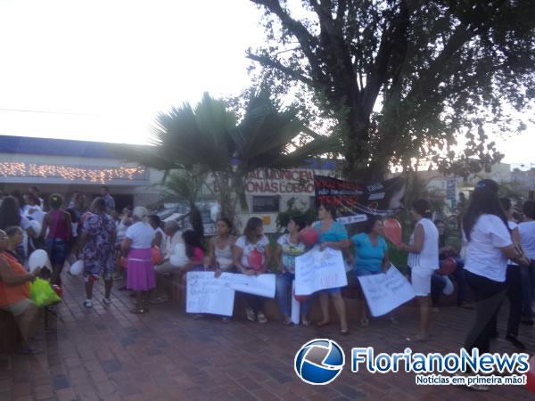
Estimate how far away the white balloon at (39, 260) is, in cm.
537.5
